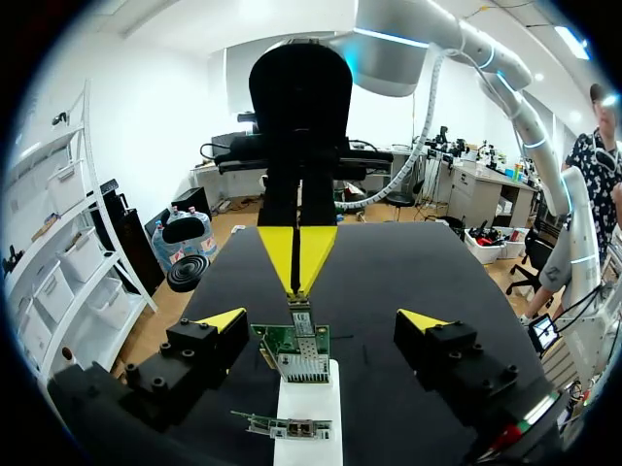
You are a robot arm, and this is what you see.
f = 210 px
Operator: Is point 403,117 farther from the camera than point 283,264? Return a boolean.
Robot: True
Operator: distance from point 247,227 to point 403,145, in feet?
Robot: 8.6 feet.
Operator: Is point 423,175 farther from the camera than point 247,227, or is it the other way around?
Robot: Point 423,175.
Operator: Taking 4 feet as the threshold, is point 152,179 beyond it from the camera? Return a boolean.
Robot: True
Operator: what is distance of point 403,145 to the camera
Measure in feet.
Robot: 8.1 feet.
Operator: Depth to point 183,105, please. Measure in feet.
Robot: 6.0 feet.
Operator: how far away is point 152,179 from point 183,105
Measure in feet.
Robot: 3.7 feet.
